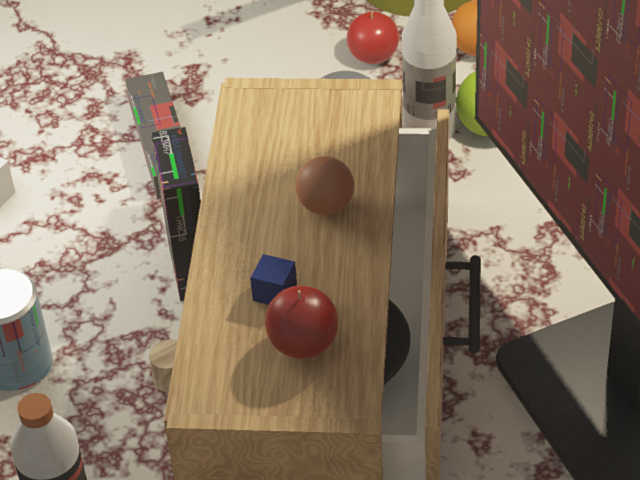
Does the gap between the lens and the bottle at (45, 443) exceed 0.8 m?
yes
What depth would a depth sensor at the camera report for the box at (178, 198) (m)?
That's 1.76 m.
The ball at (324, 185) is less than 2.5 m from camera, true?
yes
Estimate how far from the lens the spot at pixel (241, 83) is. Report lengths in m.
Its depth is about 1.84 m.
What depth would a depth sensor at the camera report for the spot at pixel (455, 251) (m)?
It's 1.90 m away.
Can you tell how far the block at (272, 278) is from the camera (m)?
Maybe 1.60 m.
